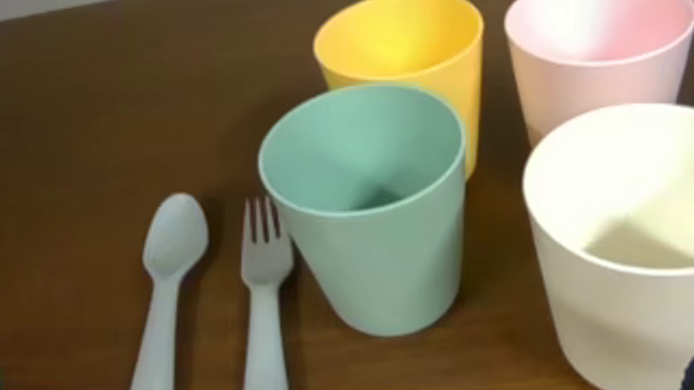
How far apart, point to point, are the spot at (578, 363) and the grey plastic spoon near (160, 352) (inches)? Roughly is fine. Answer: 7 inches
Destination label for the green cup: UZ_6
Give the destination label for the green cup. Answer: UZ_6
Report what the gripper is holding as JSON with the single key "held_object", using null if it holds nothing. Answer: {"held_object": null}
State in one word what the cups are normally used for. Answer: Drinking
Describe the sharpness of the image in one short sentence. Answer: The image is somewhat soft and blurry.
Could you figure out which of the spot at (675, 384) and the grey plastic fork near (268, 363) is farther away? Answer: the grey plastic fork near (268, 363)
